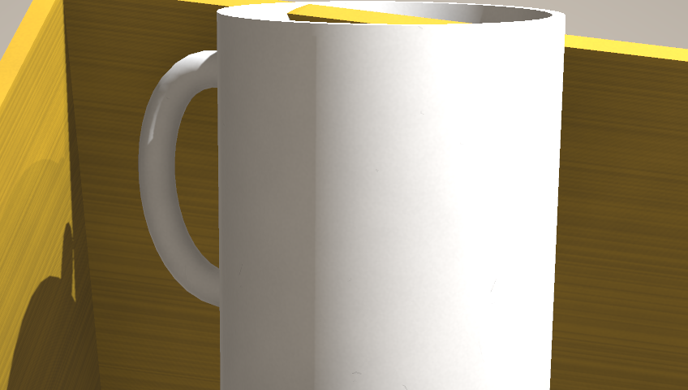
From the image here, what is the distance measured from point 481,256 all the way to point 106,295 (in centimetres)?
17.3

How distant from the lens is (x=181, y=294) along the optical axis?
1.404 feet

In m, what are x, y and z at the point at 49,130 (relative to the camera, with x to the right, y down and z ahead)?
(-0.079, -0.017, 0.360)

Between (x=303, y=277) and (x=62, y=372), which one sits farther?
(x=62, y=372)

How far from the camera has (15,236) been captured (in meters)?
0.34

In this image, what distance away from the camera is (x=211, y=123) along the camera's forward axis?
0.38m

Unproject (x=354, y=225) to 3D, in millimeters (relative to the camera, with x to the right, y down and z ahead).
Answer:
(2, 7, 292)

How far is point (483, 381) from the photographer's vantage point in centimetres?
30.5

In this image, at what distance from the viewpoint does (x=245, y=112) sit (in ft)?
0.99

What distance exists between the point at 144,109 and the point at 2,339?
0.256 ft

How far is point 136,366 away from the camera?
454 millimetres

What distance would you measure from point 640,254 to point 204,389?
0.16 meters

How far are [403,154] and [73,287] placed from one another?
157mm

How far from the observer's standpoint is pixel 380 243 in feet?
0.96

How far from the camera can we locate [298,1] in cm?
228.7

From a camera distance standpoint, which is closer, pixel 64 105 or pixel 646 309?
pixel 64 105

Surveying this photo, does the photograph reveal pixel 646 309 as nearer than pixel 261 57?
No
